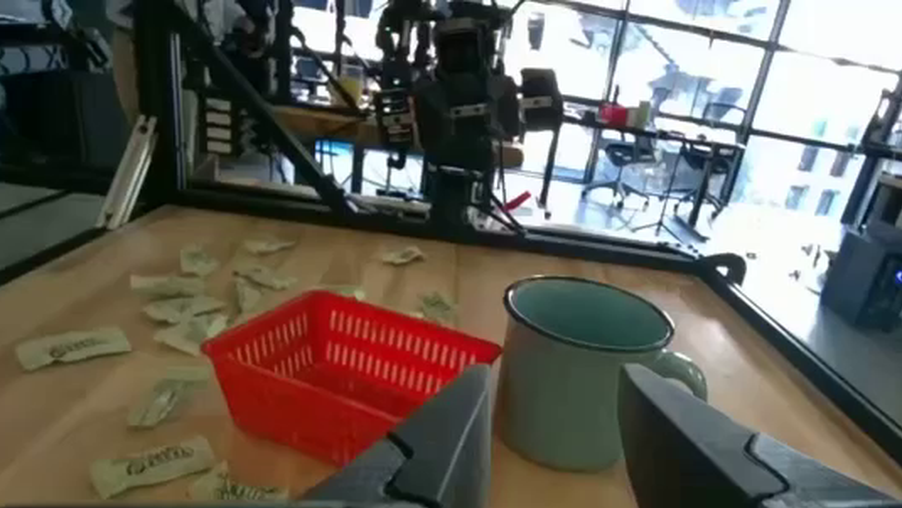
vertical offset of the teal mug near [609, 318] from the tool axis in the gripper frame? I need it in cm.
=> down: 9.6
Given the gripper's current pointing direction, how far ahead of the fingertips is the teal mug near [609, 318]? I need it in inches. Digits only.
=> 10.8
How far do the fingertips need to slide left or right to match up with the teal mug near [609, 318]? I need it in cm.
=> right: 5.7
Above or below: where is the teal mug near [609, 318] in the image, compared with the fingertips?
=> above
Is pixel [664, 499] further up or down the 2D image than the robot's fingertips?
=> down
